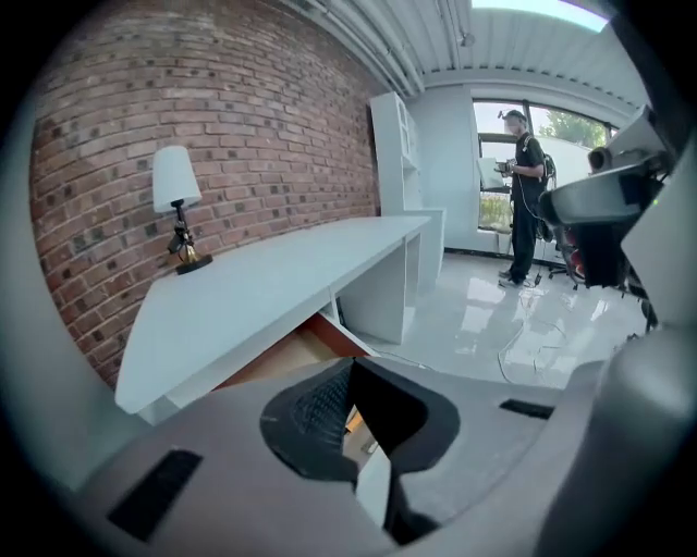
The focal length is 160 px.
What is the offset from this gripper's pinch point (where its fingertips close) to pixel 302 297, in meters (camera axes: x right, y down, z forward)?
(-0.071, -0.026, 0.099)

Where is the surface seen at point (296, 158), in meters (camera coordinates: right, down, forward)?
(-0.305, -0.678, 0.796)

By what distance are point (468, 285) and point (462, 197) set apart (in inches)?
58.86

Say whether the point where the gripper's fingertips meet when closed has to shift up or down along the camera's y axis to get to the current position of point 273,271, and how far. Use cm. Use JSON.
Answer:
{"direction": "up", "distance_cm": 6.5}

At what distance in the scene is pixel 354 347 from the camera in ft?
1.136

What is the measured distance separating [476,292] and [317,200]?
173.9 cm

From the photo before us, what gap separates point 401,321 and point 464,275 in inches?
57.47

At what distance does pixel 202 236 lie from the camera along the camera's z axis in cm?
50.9

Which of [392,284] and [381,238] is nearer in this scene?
[381,238]

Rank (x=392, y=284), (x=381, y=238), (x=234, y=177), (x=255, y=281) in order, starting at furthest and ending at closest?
(x=392, y=284) → (x=234, y=177) → (x=381, y=238) → (x=255, y=281)

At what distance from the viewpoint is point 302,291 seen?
0.227 meters

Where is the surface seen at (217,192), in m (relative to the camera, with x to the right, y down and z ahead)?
(-0.542, -0.347, 0.519)

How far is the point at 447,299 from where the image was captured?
143.1 cm

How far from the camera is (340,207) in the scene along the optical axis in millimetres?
1198

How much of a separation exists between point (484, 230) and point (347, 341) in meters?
3.140

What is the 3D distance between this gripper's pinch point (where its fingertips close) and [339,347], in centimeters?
30.3

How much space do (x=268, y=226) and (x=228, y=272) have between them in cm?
48.7

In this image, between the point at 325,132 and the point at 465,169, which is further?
the point at 465,169

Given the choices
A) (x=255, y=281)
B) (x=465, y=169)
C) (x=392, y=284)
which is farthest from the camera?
(x=465, y=169)

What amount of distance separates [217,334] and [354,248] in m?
0.336

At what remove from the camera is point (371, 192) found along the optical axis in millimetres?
1566

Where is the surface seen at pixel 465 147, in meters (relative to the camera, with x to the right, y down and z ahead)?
(1.720, -1.942, 1.775)

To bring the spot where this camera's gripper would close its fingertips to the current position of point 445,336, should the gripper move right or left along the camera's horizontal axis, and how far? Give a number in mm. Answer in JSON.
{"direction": "right", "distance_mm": 671}

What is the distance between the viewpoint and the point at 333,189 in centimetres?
110.1

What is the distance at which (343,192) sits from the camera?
1195 mm

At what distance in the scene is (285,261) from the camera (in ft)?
1.198
